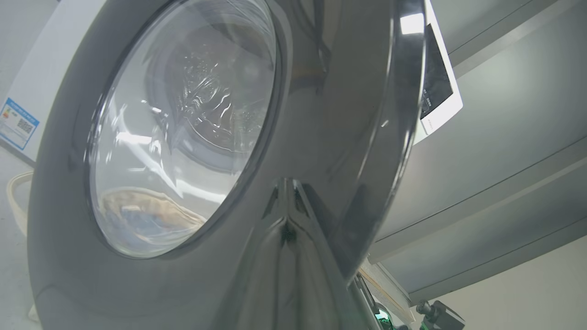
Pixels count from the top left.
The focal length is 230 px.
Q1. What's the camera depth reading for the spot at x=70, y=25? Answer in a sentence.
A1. I'd say 321 millimeters.

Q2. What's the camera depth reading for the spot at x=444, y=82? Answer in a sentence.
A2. I'd say 408 millimeters.

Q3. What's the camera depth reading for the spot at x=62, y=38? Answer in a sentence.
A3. I'd say 333 millimeters.

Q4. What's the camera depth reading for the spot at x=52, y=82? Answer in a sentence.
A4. I'd say 379 millimeters.

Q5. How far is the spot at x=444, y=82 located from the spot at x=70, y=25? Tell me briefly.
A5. roughly 627 millimeters

